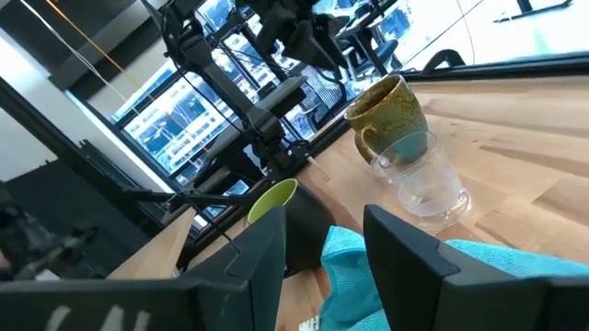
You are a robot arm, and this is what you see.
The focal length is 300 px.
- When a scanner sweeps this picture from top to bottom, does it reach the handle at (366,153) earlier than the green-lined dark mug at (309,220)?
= yes
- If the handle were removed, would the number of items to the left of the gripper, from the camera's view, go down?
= no
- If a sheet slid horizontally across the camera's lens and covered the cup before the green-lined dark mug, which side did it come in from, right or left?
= right
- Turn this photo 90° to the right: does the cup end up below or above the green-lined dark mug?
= below
